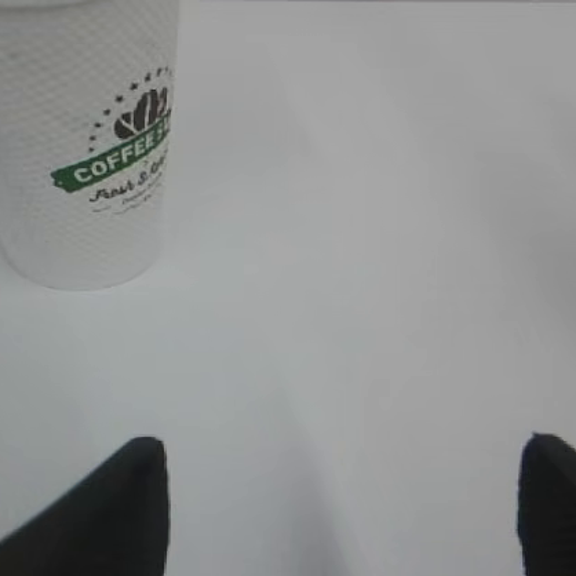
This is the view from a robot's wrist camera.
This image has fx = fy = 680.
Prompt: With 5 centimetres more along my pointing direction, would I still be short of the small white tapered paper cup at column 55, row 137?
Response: Yes.

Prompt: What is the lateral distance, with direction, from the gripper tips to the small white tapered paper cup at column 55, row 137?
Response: Left 81 millimetres.

